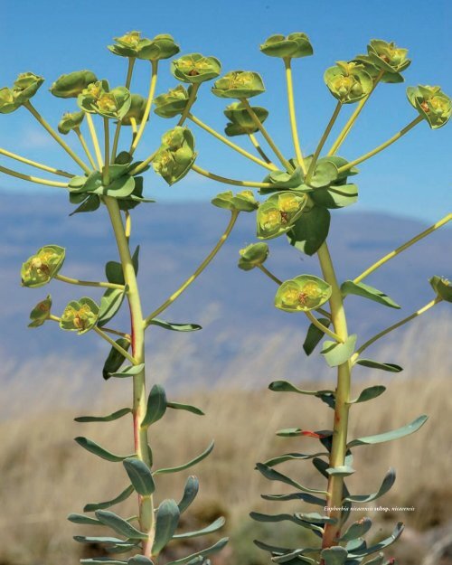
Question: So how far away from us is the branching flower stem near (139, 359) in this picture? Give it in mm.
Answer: 467 mm.

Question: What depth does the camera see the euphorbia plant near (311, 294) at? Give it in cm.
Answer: 46.0 cm.

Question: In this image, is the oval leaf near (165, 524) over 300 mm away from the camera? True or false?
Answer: True.

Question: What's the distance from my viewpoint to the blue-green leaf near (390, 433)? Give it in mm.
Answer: 473 mm.

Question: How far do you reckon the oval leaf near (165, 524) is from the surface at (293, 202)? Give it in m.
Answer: 0.127 m.

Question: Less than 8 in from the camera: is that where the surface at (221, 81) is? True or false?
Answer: False.

